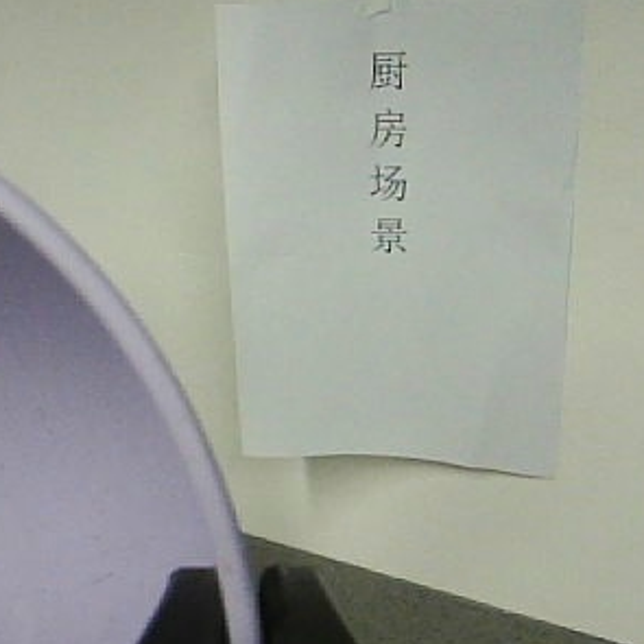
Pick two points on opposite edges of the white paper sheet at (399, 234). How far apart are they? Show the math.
Real span ≈ 20.6 cm
Edge pixels: (228, 234), (570, 234)
Apparent span = 570 − 228 = 342 px
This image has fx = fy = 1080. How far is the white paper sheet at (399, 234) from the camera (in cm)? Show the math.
Depth = focal length × real span ÷ apparent span = 1080 × 20.6 ÷ 342 = 65.1 cm
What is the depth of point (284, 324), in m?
0.704
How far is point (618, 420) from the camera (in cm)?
64.9
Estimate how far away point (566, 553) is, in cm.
70.5
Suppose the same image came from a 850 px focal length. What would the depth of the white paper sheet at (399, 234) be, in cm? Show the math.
Depth = focal length × real span ÷ apparent span = 850 × 20.6 ÷ 342 = 51.2 cm
